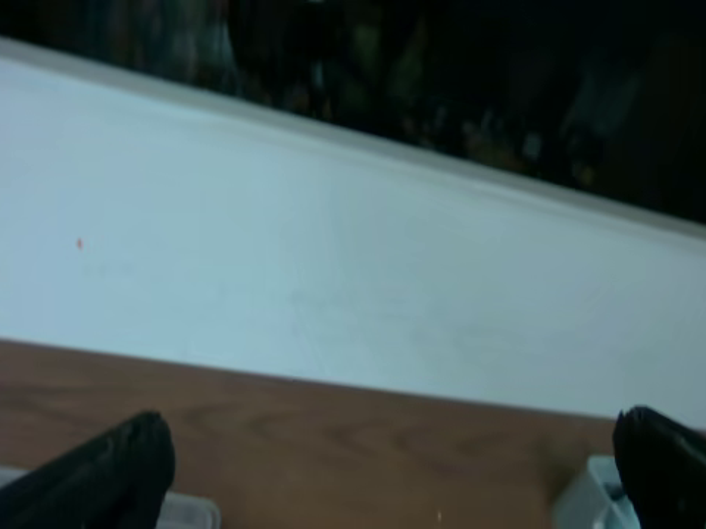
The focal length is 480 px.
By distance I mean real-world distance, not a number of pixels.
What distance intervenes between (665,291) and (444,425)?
1.359 ft

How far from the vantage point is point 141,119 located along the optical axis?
0.555 meters

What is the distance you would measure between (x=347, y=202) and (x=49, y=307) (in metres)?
0.420

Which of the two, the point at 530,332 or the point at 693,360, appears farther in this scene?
the point at 693,360

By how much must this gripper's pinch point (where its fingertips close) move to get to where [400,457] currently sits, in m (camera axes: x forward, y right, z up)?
(0.564, 0.061, -0.235)

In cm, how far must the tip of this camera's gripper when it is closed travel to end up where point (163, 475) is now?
4.7

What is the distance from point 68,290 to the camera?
2.130ft

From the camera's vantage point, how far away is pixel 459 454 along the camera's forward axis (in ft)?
2.262

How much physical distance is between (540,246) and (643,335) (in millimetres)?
283

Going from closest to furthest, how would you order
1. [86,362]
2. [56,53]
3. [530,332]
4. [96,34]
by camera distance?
1. [56,53]
2. [96,34]
3. [86,362]
4. [530,332]

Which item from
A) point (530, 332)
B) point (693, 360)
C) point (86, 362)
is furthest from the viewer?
point (693, 360)

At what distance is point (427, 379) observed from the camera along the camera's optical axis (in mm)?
774

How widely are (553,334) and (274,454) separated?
0.463m

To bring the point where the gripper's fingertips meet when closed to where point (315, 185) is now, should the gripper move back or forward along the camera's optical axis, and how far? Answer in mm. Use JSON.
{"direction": "forward", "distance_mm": 509}

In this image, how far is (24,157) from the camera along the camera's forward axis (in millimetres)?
567

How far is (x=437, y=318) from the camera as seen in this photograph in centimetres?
71.6

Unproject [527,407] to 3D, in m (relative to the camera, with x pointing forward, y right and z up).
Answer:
(0.823, 0.309, -0.254)

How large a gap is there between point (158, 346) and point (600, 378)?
28.57 inches

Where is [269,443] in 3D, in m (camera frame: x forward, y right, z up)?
(0.630, -0.107, -0.232)

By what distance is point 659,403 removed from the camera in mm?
853

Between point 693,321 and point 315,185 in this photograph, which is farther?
point 693,321

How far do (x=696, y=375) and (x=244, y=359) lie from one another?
801mm

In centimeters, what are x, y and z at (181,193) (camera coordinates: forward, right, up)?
(59.8, -20.7, 8.7)

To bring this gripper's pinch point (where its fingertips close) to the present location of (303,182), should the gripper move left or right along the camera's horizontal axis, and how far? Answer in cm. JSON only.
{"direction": "left", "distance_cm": 6.7}

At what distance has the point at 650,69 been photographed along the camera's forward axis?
65.7 centimetres

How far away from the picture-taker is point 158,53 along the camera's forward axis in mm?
599

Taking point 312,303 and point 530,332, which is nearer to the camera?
point 312,303
